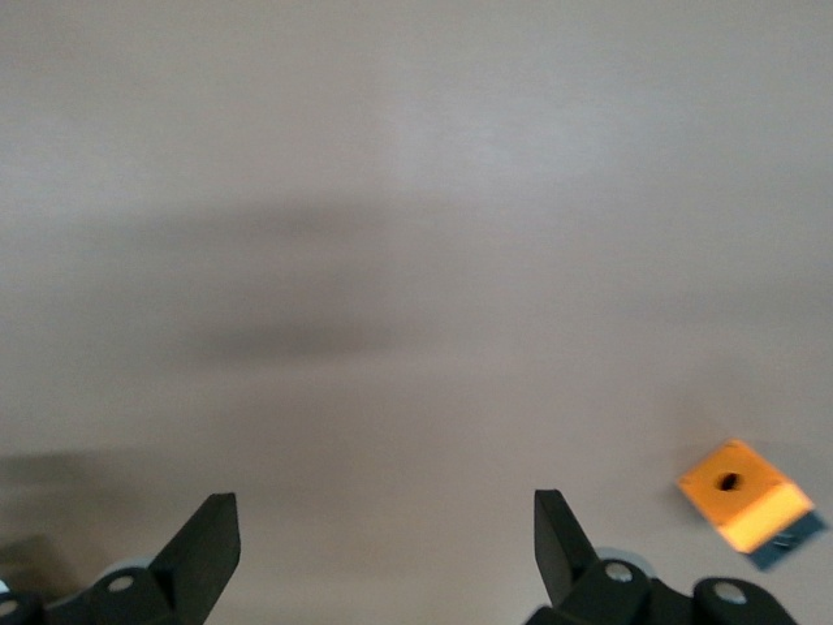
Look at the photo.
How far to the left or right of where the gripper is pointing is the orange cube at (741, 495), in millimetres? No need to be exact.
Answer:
300 millimeters right
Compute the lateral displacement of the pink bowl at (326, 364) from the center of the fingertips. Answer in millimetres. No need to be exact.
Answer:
I can't answer that: there isn't a pink bowl in the photo.
